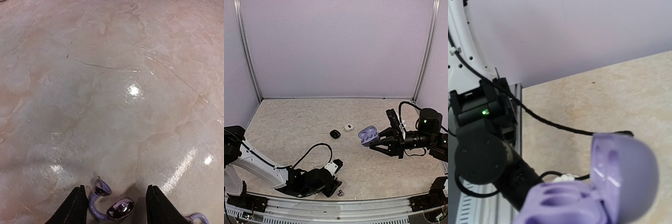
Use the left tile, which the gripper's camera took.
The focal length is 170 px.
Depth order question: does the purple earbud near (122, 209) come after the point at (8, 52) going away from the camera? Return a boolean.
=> False
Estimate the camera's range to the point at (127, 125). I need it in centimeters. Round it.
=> 12
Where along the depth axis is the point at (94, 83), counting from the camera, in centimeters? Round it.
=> 13
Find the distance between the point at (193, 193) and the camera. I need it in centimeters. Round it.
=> 10
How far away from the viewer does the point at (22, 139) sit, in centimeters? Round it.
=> 11
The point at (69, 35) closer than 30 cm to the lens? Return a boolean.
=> True
